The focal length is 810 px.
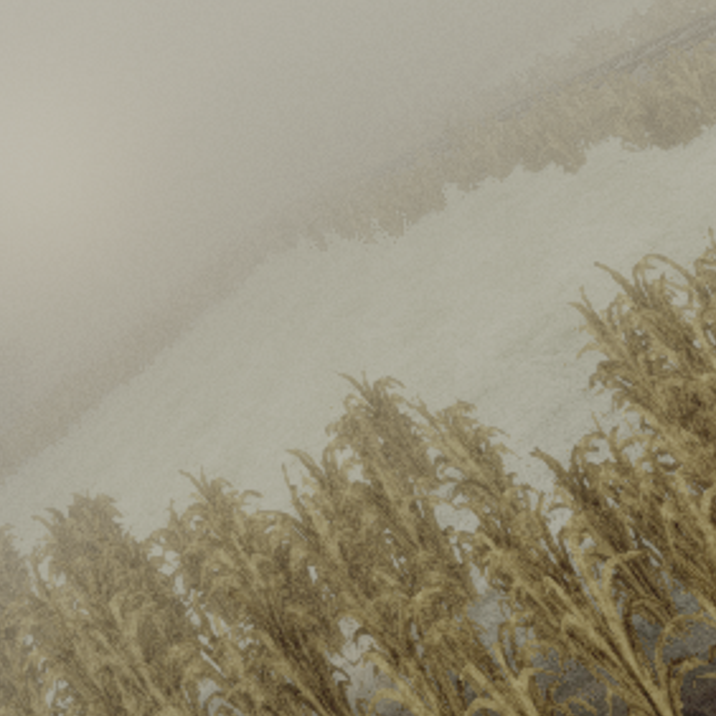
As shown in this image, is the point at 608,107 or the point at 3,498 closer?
the point at 608,107

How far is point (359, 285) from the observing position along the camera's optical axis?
26113 millimetres

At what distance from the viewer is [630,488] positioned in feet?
20.8

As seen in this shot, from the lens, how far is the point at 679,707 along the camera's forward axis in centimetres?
599

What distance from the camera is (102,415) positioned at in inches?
1356

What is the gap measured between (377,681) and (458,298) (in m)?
11.2

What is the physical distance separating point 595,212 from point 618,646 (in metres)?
13.6

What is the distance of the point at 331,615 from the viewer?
817 cm

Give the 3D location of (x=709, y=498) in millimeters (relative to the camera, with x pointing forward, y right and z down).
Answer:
(6099, 2171, 817)

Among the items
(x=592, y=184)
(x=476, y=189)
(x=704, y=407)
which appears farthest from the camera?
(x=476, y=189)

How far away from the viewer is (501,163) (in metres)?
25.1

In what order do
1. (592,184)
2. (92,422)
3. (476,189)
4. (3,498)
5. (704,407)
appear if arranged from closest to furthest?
(704,407)
(592,184)
(476,189)
(3,498)
(92,422)

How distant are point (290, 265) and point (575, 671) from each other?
33.9 m

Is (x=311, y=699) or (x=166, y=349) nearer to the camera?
(x=311, y=699)

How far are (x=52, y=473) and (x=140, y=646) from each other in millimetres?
22011

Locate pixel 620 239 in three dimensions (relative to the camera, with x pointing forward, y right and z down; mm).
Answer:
(15686, 4549, -2255)

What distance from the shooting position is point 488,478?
28.4ft

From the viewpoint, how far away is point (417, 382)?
50.7 ft

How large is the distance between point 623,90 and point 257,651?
17.0 m

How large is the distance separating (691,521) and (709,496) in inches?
9.5
